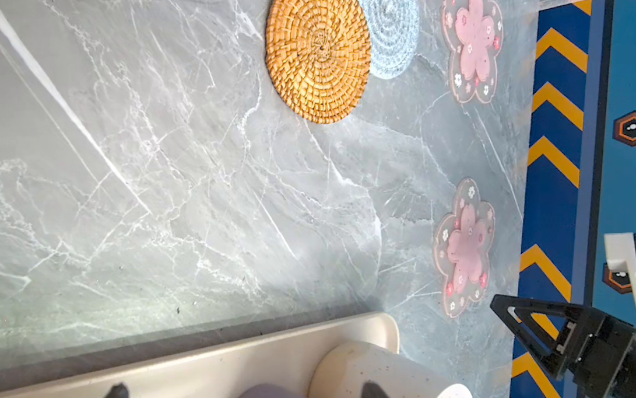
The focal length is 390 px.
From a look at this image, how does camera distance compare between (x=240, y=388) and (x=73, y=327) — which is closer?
(x=73, y=327)

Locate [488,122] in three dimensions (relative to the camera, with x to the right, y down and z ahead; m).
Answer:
(0.213, -0.093, 0.551)

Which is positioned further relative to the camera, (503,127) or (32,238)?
(503,127)

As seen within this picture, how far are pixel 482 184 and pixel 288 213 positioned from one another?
342 millimetres

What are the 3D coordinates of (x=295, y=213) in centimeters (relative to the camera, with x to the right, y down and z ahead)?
(-2.0, 1.0, 30.7)

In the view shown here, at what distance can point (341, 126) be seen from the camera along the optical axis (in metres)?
0.34

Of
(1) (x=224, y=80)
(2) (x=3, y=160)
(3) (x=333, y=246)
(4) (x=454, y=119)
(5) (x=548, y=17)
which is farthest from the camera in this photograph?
(5) (x=548, y=17)

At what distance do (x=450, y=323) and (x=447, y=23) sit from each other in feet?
1.06

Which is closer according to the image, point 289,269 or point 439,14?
point 289,269

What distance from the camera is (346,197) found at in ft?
1.15

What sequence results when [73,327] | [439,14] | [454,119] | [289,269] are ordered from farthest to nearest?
[454,119] > [439,14] > [289,269] > [73,327]

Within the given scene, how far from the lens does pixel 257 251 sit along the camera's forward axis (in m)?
0.28

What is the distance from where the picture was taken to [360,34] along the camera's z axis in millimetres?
330

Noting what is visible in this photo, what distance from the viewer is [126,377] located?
205mm

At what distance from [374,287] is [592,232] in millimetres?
452

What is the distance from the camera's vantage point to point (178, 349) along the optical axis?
239mm

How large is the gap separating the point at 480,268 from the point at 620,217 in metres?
0.25

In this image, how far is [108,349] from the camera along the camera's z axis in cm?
20.6

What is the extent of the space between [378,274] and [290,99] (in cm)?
18.9

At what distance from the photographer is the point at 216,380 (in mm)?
257

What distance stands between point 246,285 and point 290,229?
0.176 ft

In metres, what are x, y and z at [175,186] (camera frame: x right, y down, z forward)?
(-0.088, -0.007, 0.229)

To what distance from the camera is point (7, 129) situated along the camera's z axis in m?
0.16
